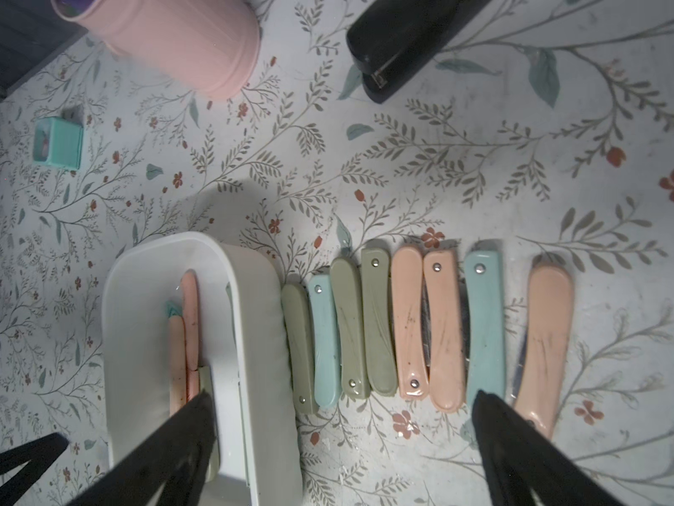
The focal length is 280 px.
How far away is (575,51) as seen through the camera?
161 mm

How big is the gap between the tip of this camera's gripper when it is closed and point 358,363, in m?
0.119

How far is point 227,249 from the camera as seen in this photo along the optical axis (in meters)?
0.203

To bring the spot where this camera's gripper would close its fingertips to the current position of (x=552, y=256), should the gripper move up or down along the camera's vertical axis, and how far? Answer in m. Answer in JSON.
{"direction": "up", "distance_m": 0.047}

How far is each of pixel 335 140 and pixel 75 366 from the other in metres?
0.467

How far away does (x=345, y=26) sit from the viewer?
231 mm

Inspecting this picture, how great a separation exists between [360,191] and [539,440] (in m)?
0.181

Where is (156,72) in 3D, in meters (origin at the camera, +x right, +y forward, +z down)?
(-0.213, 0.342, -0.200)

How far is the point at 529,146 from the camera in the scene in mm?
171

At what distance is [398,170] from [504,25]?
0.354 ft

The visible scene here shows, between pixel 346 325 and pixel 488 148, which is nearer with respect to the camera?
pixel 488 148

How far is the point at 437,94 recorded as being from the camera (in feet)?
0.648

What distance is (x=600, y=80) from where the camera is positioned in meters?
0.155

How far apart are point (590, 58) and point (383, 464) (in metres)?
0.282

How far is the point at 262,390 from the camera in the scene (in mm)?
201

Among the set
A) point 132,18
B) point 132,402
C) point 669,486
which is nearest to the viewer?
point 669,486

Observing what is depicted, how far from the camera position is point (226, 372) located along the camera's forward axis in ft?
0.919

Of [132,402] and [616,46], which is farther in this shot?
[132,402]

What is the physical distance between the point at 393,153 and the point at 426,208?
1.86 inches

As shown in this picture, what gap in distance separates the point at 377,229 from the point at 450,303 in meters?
0.072

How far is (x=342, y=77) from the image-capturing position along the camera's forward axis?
232 millimetres

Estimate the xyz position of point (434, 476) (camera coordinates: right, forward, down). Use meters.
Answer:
(0.068, 0.195, 0.144)

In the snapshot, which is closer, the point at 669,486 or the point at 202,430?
the point at 202,430

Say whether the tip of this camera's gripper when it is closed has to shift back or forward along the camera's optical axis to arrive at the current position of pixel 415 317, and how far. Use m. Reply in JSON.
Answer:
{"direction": "forward", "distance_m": 0.097}

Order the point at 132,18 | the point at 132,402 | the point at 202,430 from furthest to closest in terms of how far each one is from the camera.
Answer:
the point at 132,402
the point at 132,18
the point at 202,430

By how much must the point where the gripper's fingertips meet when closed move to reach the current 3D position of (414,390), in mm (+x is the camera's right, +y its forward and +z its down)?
(49, 98, 39)

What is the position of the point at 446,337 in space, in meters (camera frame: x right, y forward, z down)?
(0.072, 0.184, 0.052)
